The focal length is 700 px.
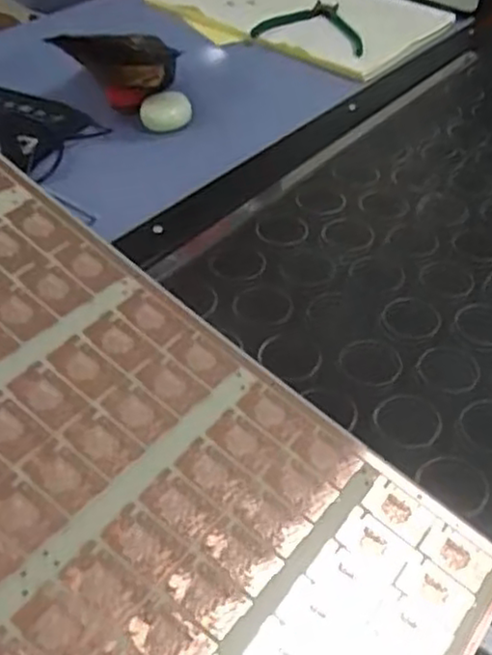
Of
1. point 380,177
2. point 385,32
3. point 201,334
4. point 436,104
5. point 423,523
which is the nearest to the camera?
point 423,523

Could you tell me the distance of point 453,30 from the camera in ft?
2.87

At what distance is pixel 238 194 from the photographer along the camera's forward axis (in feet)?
1.97

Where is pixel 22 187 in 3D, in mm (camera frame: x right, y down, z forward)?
(-126, -79, 430)

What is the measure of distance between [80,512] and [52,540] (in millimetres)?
17

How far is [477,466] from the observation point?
391 millimetres

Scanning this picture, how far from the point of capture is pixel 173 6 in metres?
0.87

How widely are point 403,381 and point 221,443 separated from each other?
14.2 centimetres

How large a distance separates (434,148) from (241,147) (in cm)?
18.3

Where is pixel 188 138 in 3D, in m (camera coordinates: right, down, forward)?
(-0.051, -0.179, 0.692)

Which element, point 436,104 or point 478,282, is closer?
point 478,282

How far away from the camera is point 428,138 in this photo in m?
0.68

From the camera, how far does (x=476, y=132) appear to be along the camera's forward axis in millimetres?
683

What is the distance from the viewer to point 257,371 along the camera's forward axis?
0.39 m

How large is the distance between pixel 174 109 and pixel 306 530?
498 mm

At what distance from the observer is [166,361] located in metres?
0.38

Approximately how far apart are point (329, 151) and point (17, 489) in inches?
17.03

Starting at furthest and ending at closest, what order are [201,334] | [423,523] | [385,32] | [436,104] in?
[385,32]
[436,104]
[201,334]
[423,523]

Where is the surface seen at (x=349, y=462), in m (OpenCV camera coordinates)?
(0.055, 0.072, 0.360)

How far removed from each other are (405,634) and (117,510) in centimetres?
14.6

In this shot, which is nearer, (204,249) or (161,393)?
(161,393)

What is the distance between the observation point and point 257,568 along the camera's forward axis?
31.9 centimetres
